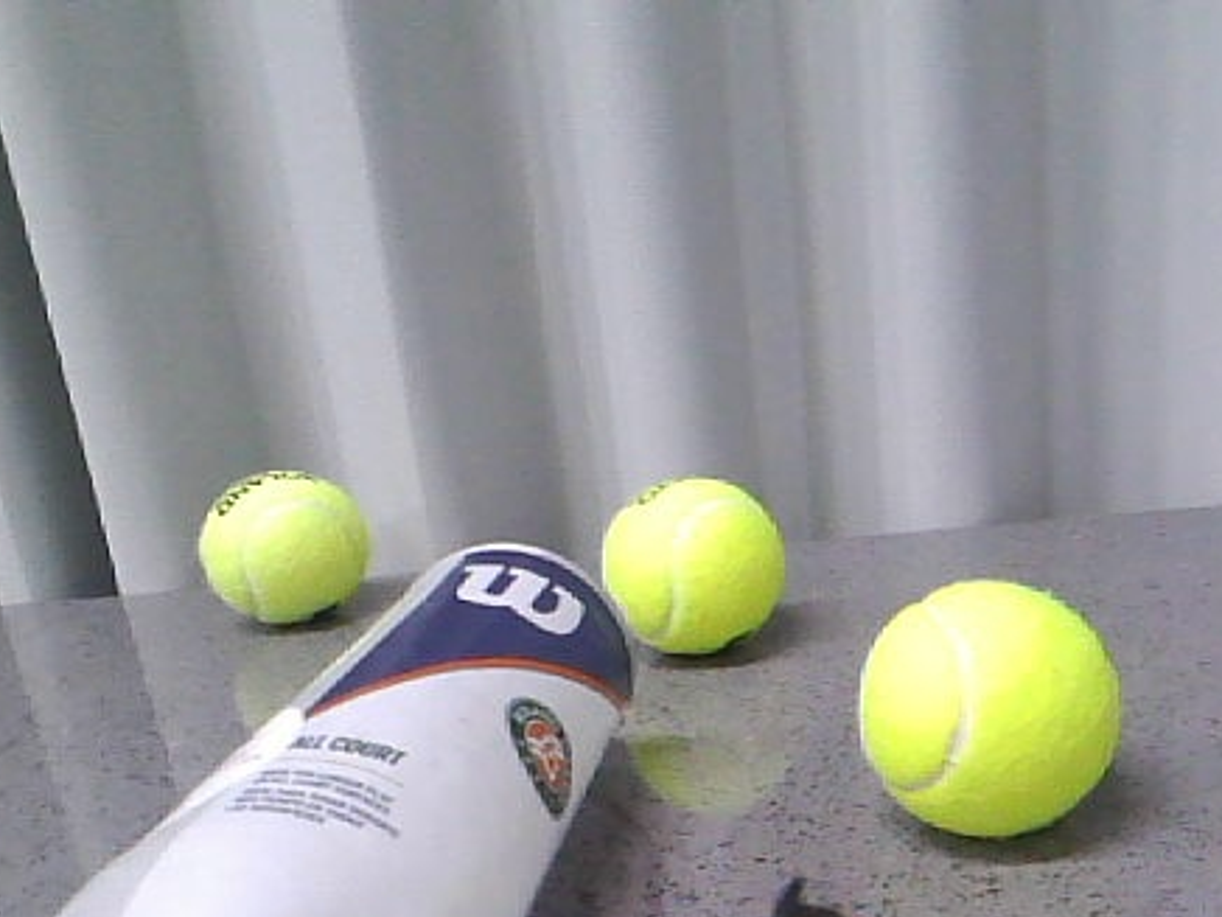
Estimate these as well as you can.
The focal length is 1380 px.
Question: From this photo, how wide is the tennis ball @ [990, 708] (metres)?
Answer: Roughly 0.065 m

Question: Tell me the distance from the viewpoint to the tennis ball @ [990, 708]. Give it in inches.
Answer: Roughly 13.0 in

